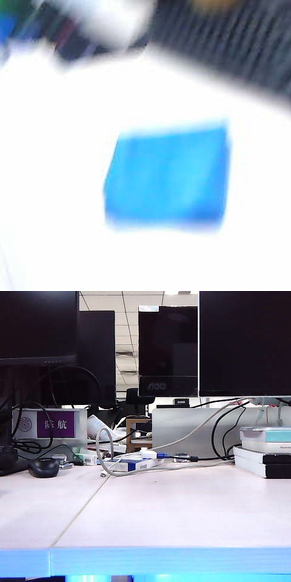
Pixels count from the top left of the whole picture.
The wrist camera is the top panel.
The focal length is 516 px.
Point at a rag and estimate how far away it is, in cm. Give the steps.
Position in the image: (167, 174)
Edges: (107, 175), (227, 175)
Apparent span = 227 - 107 = 120 px
Real span ≈ 14.7 cm
Depth = focal length × real span / apparent span = 516 × 14.7 / 120 = 63.2 cm
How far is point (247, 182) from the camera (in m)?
0.596
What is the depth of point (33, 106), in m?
0.755
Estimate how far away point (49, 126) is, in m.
0.716
